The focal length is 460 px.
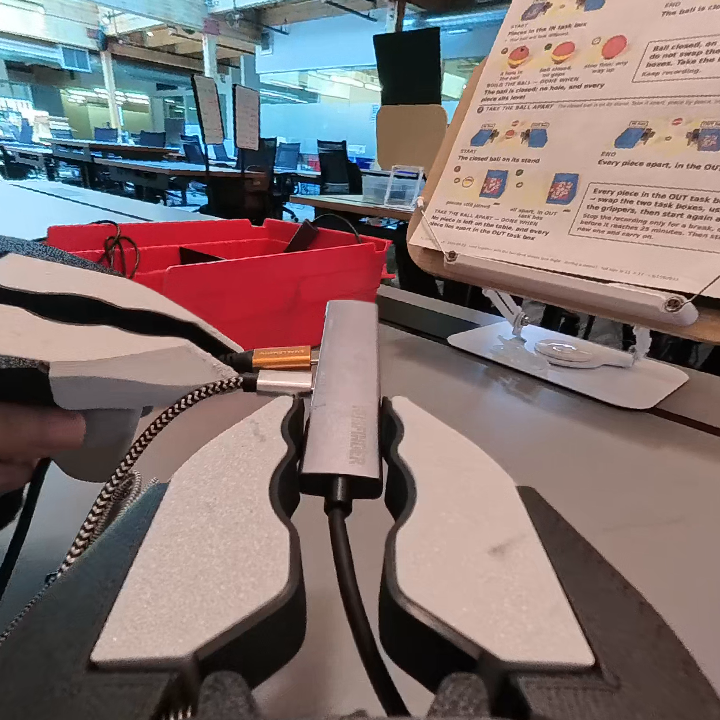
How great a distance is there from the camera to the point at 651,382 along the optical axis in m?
0.49

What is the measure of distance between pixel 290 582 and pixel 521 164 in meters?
0.48

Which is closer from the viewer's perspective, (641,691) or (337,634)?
(641,691)

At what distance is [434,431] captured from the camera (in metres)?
0.11

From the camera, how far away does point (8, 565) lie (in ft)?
0.64

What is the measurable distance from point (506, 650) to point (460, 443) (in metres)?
0.05

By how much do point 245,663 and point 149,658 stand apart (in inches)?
0.54

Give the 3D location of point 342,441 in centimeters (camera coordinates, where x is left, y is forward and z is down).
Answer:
(0.5, 12.2, 2.3)

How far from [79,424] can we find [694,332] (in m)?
0.41

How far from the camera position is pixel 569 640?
0.06 metres

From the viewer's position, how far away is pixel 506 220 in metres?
0.46

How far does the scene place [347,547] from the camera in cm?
10.1

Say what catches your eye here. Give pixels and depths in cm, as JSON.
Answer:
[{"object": "grey USB hub", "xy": [346, 357], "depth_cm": 15.8}, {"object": "red bin", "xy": [244, 273], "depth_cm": 39.8}]

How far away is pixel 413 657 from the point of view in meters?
0.07

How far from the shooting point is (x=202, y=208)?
379.1 centimetres

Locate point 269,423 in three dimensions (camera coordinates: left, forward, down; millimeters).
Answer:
(22, 111, 17)

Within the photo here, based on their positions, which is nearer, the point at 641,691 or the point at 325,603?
the point at 641,691
